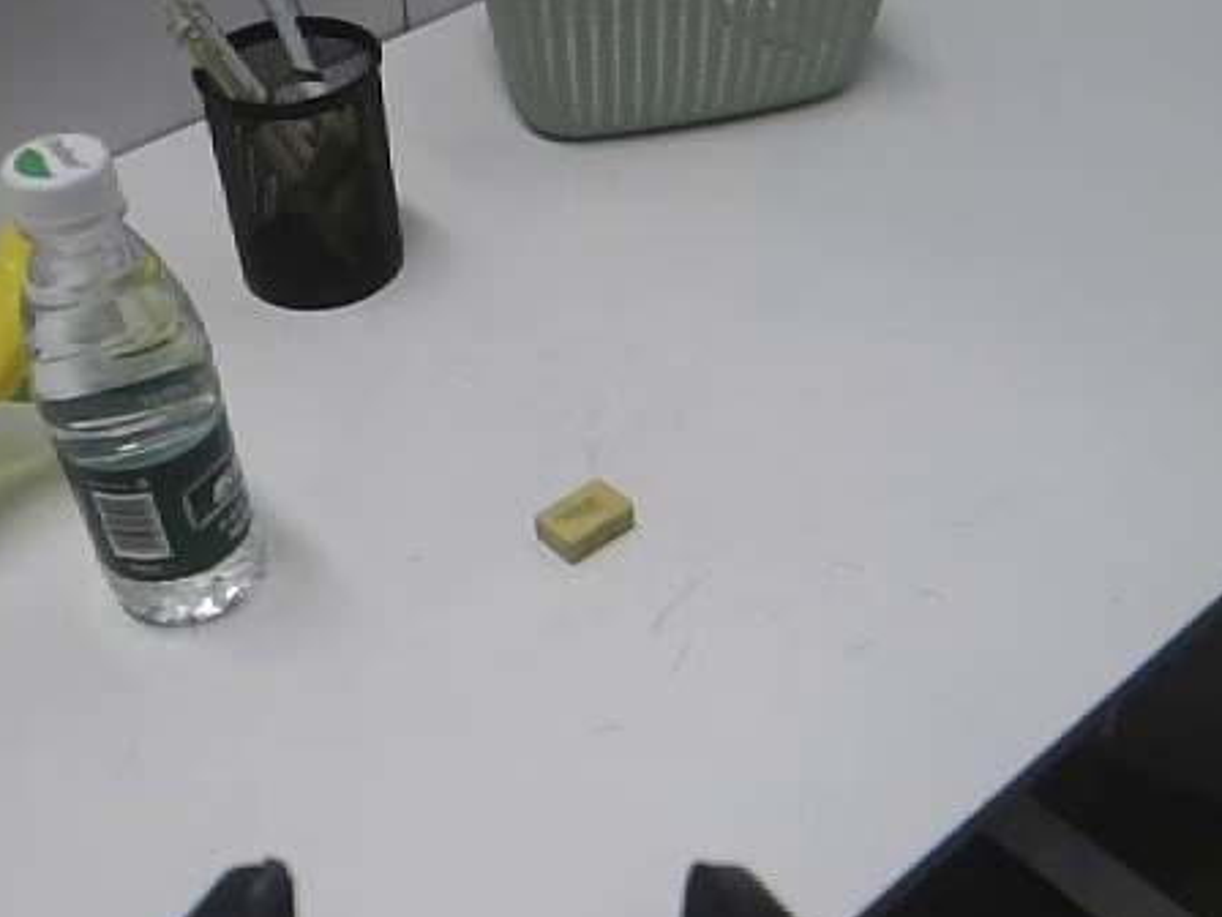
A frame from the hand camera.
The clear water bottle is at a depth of 414 mm.
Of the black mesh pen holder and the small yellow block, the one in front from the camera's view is the small yellow block.
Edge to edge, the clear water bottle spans 55 mm.
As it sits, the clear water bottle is 169 mm tall.
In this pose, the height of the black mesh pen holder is 94 mm.
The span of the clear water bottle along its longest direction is 171 mm.
